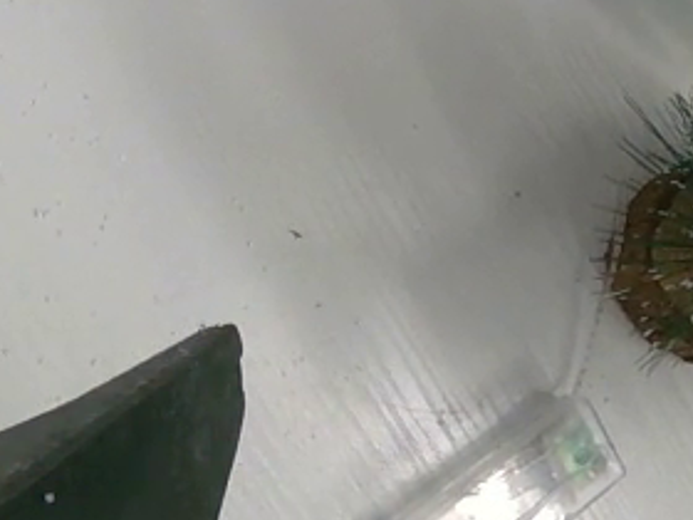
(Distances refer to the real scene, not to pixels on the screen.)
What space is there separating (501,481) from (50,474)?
0.233 meters

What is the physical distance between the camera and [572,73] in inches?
13.97

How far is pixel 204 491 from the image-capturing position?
5.46 inches

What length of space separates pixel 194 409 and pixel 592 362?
0.758ft

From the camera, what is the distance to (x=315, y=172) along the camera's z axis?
31.5 centimetres

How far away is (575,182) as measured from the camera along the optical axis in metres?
0.348

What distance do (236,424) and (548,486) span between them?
0.186 metres

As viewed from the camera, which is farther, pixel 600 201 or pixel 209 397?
pixel 600 201

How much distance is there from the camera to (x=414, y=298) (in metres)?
0.319

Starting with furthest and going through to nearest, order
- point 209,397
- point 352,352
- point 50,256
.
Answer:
point 352,352 > point 50,256 > point 209,397

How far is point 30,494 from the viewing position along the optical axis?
0.094m

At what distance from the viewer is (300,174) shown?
0.313m

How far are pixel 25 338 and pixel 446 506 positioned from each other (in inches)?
5.20

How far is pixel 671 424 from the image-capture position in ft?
1.137

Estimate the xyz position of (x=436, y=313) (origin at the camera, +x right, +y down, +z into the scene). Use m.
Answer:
(0.030, 0.018, 0.321)

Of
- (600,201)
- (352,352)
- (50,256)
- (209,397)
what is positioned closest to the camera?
(209,397)

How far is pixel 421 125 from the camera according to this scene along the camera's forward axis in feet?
1.083

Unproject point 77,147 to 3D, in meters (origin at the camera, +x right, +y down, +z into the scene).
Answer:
(-0.075, -0.032, 0.293)

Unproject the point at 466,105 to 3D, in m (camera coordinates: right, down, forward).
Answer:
(0.042, -0.054, 0.337)

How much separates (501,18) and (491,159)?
5.4 centimetres

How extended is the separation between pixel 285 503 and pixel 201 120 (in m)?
0.118

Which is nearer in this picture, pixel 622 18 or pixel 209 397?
pixel 209 397
